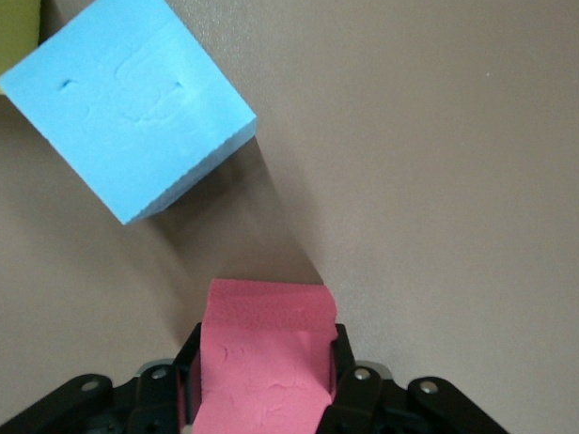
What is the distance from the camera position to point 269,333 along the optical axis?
137mm

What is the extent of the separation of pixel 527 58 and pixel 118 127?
207mm

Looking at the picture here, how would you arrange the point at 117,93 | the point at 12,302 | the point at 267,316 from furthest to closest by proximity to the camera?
1. the point at 12,302
2. the point at 267,316
3. the point at 117,93

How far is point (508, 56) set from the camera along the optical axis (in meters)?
0.192

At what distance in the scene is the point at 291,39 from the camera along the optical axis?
0.181 m

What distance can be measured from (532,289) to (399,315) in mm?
82

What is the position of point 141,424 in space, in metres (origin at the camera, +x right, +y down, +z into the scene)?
(-0.035, 0.049, 0.086)

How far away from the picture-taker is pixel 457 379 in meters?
0.211

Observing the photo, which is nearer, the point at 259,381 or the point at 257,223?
the point at 259,381

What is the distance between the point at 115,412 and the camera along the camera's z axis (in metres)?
0.105

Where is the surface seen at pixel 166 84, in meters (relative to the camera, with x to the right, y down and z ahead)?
(-0.041, -0.045, 0.122)

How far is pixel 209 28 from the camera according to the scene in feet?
0.579

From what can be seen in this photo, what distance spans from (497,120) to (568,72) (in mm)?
48

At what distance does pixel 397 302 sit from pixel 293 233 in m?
0.070

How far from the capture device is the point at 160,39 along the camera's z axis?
0.120 meters

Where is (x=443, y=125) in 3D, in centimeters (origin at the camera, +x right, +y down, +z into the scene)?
(8.2, -4.9, 19.3)

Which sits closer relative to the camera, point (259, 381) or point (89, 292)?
point (259, 381)

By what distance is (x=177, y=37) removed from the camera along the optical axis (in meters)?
0.121

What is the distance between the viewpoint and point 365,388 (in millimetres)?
108

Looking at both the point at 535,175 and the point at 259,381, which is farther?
the point at 535,175

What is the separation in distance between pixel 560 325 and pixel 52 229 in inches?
11.30

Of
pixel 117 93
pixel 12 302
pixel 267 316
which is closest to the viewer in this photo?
pixel 117 93

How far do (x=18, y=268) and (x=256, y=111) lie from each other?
142mm
